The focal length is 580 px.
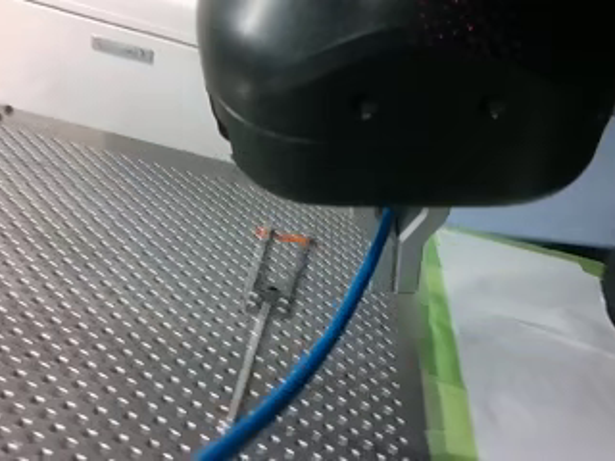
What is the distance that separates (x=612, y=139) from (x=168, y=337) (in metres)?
0.986

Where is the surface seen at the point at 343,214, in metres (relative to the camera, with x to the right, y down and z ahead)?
(0.047, -0.022, 0.768)

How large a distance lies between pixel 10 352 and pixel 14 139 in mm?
367

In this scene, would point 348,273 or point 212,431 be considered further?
point 348,273

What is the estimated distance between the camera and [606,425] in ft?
1.757

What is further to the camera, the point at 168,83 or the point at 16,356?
the point at 168,83

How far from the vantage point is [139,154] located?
2.505ft

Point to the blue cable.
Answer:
(321,346)

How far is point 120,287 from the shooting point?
1.716 feet

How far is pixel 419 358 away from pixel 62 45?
0.990 meters

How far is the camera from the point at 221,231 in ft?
2.131

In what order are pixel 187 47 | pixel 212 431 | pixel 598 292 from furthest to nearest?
pixel 187 47 > pixel 598 292 > pixel 212 431

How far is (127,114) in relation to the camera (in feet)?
4.097

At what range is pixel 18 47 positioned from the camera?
3.869 ft

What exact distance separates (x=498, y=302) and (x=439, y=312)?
0.356ft

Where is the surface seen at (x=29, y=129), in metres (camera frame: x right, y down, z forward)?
(-0.337, -0.122, 0.745)

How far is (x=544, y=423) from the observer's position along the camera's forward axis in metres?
0.511

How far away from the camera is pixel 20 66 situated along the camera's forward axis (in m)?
1.195
